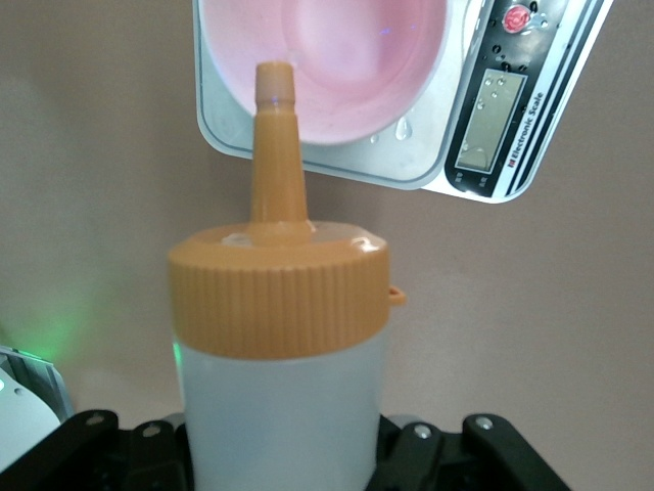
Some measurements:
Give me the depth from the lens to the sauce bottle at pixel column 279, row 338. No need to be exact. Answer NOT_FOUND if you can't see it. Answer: 0.09 m.
